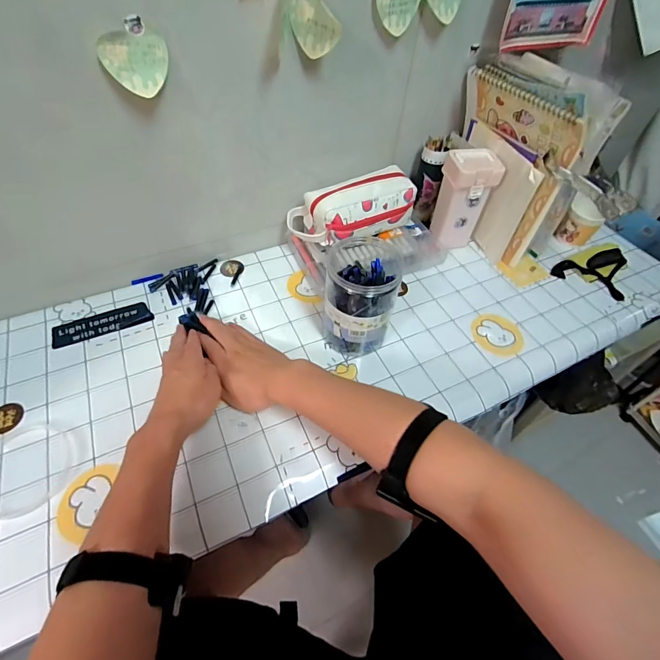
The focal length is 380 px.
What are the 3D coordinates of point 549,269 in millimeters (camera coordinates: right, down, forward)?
(420, -120, 731)

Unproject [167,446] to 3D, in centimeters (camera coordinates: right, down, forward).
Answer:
(-16.1, 11.3, 39.1)

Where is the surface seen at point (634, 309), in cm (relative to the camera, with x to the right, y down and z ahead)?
(53.9, -4.0, 68.4)

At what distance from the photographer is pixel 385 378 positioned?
0.574 m

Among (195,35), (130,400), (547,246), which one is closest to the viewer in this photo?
(195,35)

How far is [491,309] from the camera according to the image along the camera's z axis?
25.94 inches

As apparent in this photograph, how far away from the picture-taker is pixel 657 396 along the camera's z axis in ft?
4.461

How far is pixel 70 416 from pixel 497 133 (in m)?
0.756

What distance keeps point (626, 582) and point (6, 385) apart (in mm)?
673

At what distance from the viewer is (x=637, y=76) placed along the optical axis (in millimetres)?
952

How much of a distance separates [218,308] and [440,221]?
0.432m

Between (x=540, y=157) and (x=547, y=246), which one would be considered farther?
(x=547, y=246)

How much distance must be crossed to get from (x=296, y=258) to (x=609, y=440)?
1412 millimetres

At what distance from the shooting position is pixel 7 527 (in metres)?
0.426

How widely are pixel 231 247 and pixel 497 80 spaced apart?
51.1cm

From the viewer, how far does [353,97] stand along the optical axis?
21.92 inches

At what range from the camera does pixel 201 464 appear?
47.8 cm

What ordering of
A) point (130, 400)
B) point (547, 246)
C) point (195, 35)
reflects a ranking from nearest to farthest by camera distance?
point (195, 35)
point (130, 400)
point (547, 246)

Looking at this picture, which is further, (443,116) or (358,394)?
(443,116)

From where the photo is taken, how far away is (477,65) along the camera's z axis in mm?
600

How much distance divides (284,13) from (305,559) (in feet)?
4.360

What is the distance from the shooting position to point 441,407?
544 mm

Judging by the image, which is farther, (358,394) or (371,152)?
(371,152)
